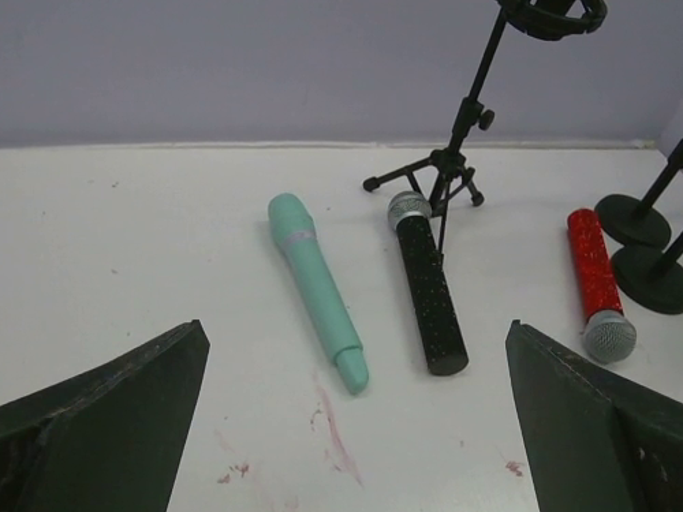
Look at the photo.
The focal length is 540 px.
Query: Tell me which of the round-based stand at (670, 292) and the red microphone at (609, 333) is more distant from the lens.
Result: the round-based stand
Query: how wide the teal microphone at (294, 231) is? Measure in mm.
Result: 34 millimeters
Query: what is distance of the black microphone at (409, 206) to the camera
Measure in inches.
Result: 23.9 inches
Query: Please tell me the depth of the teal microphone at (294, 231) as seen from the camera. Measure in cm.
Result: 54.9 centimeters
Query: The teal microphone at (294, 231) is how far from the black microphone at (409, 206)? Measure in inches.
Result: 5.4 inches
